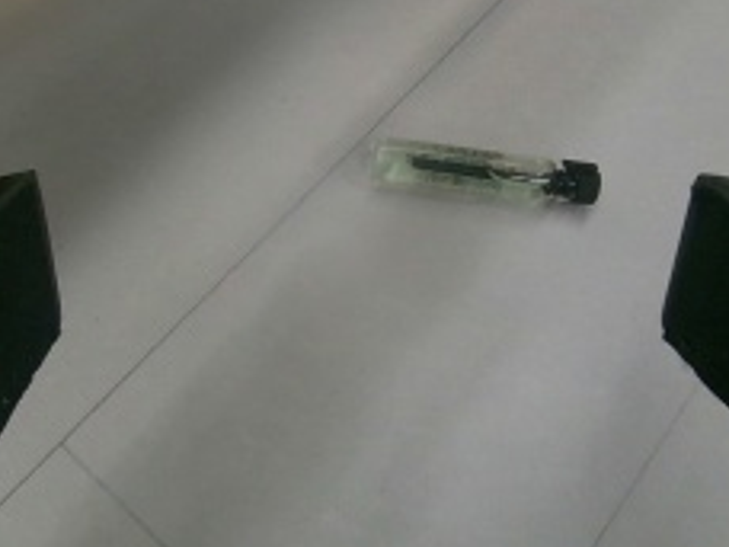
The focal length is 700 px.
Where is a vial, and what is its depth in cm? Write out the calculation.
Pixel: (529, 180)
Opposite edges: (376, 160), (599, 188)
Size in the image = √((599 − 376)² + (188 − 160)²) = 225 px
Physical size ≈ 5.1 cm
Distance = focal length × physical size ÷ size in the image = 700 × 5.1 ÷ 225 = 15.9 cm
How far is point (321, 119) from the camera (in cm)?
17.0
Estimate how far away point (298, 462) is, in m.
0.139
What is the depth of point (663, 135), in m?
0.172
